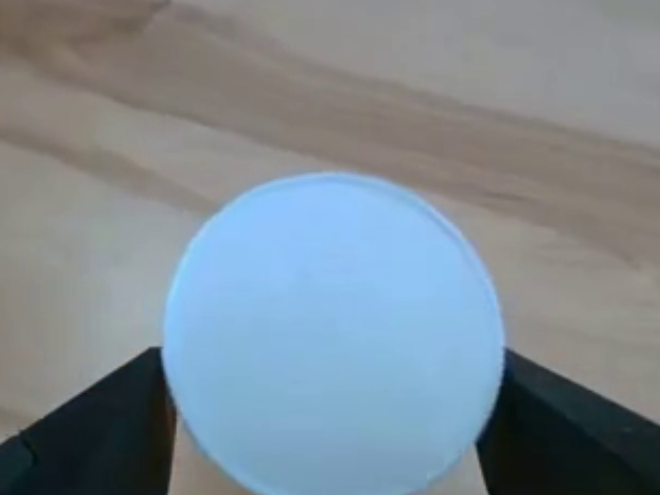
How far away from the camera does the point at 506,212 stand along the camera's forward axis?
0.579ft

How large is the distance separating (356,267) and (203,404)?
2.5cm

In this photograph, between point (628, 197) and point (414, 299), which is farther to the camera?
point (628, 197)

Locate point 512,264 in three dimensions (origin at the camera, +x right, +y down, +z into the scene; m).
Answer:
(0.043, 0.004, 0.172)

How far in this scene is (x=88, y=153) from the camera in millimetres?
172

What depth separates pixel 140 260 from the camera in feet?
0.540

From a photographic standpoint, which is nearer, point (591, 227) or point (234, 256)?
point (234, 256)

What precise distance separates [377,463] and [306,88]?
0.120m

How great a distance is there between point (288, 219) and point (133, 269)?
86mm

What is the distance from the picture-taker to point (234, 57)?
7.23 inches

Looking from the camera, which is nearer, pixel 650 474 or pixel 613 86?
pixel 650 474

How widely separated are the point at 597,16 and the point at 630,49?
1.2 centimetres

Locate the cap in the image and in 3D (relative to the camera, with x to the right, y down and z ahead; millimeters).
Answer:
(208, 404), at (-15, 19, 83)

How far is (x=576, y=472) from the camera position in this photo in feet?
0.259

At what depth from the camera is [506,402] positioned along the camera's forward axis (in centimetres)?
9.3

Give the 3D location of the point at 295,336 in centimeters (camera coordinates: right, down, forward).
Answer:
(-0.4, 1.1, 8.6)

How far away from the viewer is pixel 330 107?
18.1cm

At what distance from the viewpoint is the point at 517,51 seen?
0.628 feet
